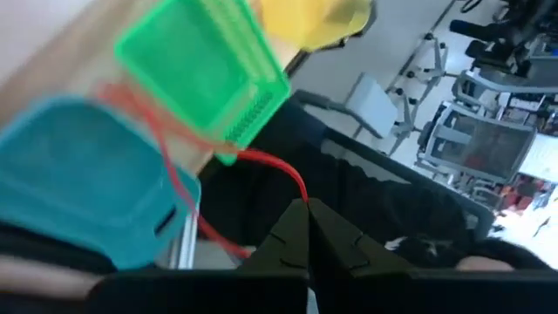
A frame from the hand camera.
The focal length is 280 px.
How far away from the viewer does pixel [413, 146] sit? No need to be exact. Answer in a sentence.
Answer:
In this image, the depth of pixel [413, 146] is roughly 2.61 m.
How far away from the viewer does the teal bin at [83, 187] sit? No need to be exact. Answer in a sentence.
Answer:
In this image, the depth of the teal bin at [83, 187] is roughly 0.26 m.
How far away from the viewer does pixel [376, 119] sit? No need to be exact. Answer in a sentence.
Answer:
In this image, the depth of pixel [376, 119] is roughly 0.73 m.
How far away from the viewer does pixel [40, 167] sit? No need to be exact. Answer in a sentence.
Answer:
In this image, the depth of pixel [40, 167] is roughly 0.23 m.
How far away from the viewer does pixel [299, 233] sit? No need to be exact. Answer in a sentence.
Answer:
In this image, the depth of pixel [299, 233] is roughly 0.08 m.
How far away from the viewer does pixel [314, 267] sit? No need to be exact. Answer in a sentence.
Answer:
In this image, the depth of pixel [314, 267] is roughly 0.09 m.
